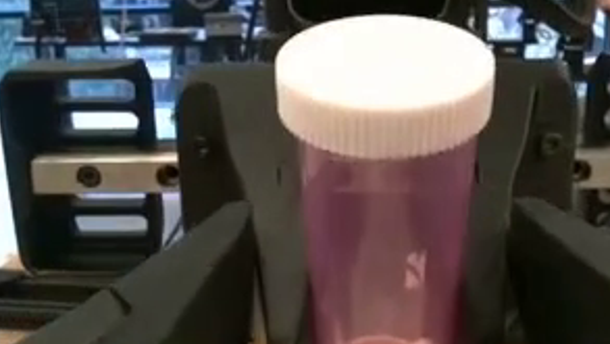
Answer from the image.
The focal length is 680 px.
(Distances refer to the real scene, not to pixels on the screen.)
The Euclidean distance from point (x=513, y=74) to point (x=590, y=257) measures 7 cm.
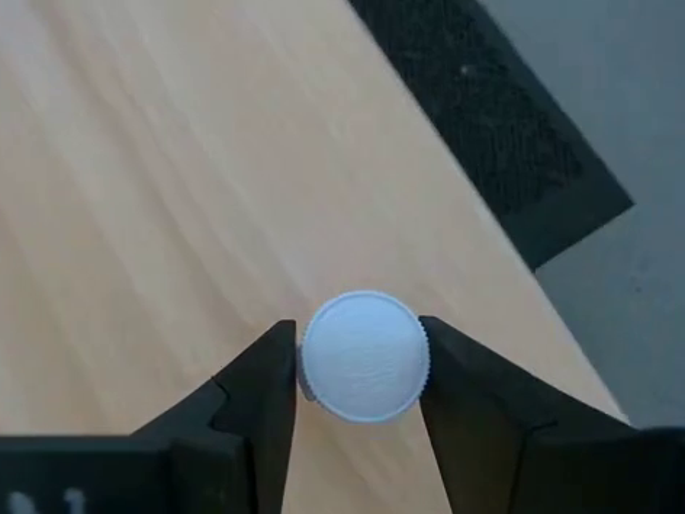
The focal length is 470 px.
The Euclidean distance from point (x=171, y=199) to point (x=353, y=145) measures 7 cm.
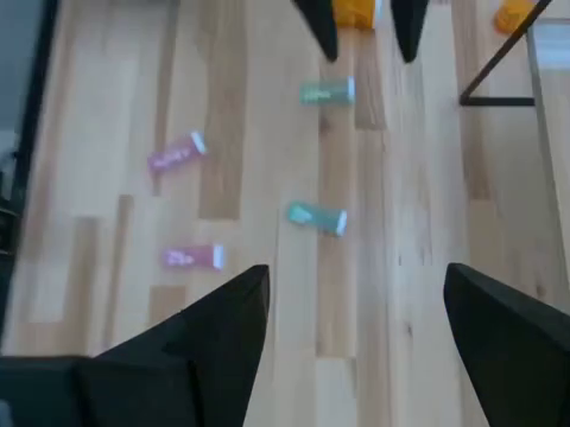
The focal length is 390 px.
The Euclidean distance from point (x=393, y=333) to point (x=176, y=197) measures 28 cm.
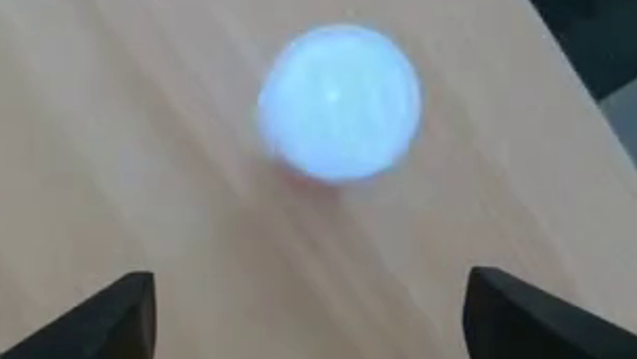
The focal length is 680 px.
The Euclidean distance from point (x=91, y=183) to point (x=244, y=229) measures 4 cm.
